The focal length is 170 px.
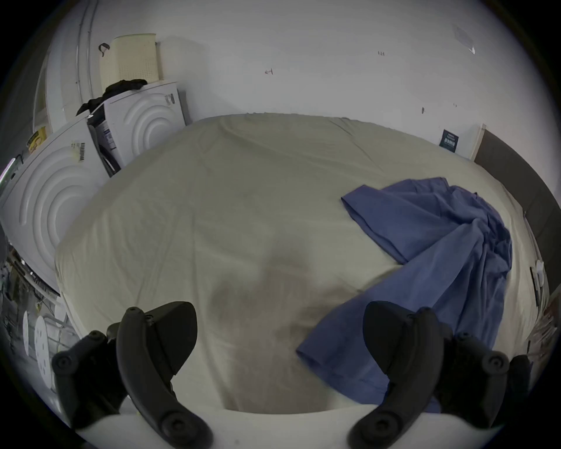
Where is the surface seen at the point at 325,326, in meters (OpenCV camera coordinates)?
(0.040, 0.089, 0.124)

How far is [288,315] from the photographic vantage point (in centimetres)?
14.0

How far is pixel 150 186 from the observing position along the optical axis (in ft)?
1.01

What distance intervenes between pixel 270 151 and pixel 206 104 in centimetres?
97.0

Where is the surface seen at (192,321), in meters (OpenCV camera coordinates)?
(-0.053, 0.058, 0.079)

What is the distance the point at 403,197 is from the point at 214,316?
1.086 ft

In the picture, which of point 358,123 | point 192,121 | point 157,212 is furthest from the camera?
point 192,121

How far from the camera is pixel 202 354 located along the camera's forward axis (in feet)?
0.36

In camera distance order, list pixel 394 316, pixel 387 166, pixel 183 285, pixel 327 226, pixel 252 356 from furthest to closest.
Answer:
pixel 387 166 → pixel 327 226 → pixel 183 285 → pixel 252 356 → pixel 394 316

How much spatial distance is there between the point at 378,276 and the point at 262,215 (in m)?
0.17

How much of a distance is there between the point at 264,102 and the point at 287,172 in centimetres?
86.0

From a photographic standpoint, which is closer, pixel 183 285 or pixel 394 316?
pixel 394 316

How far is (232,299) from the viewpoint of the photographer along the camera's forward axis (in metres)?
0.15

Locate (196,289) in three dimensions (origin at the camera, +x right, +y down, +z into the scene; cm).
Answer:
(-9.2, 7.0, 15.8)

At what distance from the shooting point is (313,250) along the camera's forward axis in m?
0.19

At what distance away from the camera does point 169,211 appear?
245 millimetres

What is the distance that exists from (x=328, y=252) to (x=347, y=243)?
0.03 m

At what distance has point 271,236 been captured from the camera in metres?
0.20

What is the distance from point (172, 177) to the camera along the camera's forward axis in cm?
32.4

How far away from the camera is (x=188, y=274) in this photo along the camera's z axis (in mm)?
169

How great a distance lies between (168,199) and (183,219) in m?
0.08

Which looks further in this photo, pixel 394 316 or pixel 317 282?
pixel 317 282

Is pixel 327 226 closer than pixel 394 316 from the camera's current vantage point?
No
